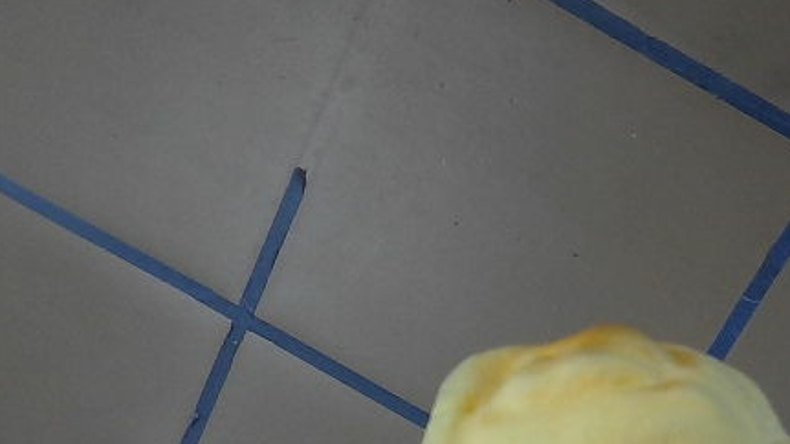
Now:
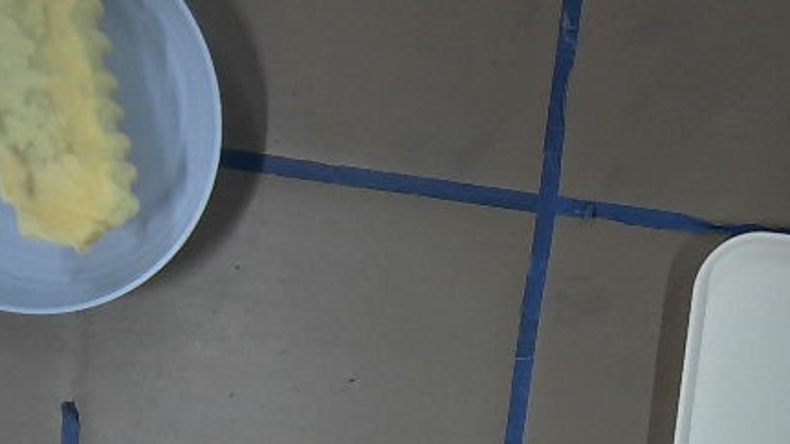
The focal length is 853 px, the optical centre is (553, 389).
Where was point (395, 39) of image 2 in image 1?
out of view
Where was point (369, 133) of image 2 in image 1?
[698, 14]
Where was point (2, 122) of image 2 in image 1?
out of view
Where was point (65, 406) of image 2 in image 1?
[297, 171]
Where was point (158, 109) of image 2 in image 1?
out of view
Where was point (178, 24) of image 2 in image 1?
out of view
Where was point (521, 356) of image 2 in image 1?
[748, 297]
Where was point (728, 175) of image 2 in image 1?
out of view
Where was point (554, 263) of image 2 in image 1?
out of view
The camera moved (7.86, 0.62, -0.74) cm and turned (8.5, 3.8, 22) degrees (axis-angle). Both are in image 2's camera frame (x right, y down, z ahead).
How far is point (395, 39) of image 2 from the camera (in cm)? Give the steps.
In image 1: out of view, so can't triangulate
Estimated depth: about 44.5 cm
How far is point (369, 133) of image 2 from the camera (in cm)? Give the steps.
In image 1: (698, 14)
Lens distortion: small
Without the rotation = (698, 14) rotated by (-8.5, -3.8, -22) degrees = (517, 141)
Disparity in x = 517 - 369 = 148 px
Pixels from centre = 517 - 553 = -36 px
Depth = (focal length * move right - pixels from centre * move ahead) / disparity = (853 * 7.86 - (-36) * (-0.74)) / 148 = (6704.58 - 26.64) / 148 = 6677.94 / 148 = 45.1 cm
